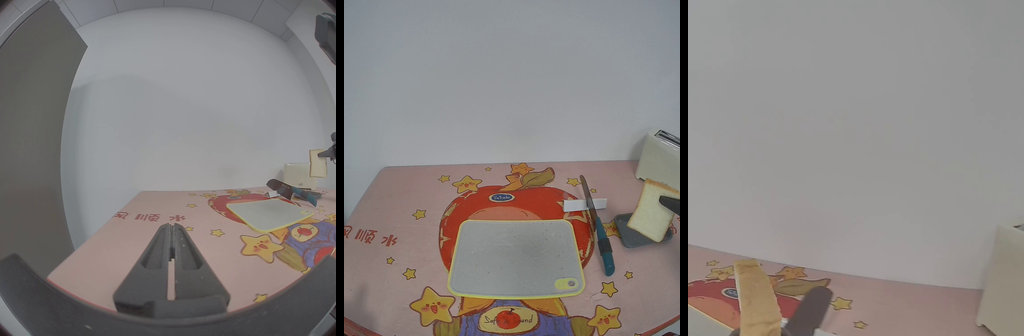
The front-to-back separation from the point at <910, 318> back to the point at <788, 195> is one hundred eighty millimetres.
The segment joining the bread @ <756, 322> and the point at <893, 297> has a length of four hundred eight millimetres.
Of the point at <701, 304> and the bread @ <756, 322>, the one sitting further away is the point at <701, 304>.
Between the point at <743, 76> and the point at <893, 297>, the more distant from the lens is the point at <743, 76>.
